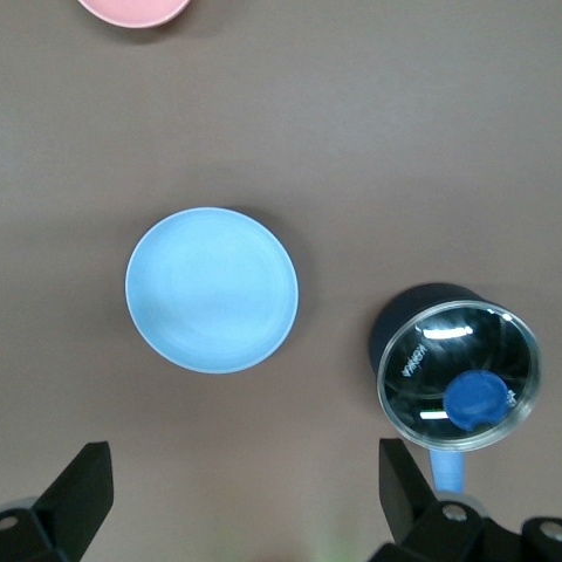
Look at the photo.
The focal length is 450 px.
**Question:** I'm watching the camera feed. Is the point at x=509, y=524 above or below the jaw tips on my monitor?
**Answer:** Below

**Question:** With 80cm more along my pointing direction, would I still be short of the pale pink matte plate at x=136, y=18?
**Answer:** No

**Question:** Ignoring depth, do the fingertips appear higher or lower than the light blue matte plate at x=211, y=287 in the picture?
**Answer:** Lower

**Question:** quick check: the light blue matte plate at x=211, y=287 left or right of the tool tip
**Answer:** left

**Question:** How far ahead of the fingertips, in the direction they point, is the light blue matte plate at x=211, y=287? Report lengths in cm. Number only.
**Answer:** 38

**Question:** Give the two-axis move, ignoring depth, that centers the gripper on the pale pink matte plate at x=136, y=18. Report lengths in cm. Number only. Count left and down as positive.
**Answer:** 13, -29

